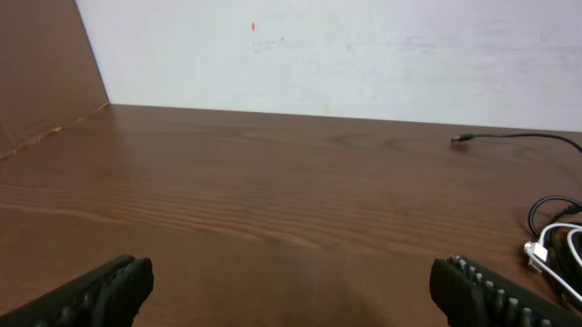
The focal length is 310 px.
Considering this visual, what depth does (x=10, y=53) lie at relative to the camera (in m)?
0.486

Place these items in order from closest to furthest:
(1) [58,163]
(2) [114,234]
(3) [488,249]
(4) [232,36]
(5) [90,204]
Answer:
(3) [488,249]
(2) [114,234]
(5) [90,204]
(1) [58,163]
(4) [232,36]

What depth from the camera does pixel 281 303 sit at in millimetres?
265

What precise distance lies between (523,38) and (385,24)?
8.76 inches

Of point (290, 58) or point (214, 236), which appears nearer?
point (214, 236)

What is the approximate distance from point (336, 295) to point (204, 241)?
0.150 meters

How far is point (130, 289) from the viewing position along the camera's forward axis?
86 millimetres

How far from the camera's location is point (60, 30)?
559 millimetres

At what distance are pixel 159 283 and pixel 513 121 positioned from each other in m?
0.634

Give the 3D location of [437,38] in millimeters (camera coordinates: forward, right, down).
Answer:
(511, 248, -210)

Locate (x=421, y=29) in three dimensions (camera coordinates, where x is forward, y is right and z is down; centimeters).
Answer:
(50.8, 21.8, -22.4)

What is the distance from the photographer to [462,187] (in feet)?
1.333

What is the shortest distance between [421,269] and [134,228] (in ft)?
1.020

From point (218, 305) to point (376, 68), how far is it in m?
0.469

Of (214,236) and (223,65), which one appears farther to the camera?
(223,65)

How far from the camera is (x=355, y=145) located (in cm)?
50.9

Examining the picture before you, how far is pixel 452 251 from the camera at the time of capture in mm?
311

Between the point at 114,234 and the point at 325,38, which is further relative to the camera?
the point at 325,38

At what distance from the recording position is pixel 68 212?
1.220 feet

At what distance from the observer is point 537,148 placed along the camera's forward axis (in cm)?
49.2

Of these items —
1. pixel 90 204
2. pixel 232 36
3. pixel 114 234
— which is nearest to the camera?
pixel 114 234

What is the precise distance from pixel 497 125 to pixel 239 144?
1.572 feet

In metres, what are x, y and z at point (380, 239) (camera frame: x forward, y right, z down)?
(0.328, 0.097, 0.082)
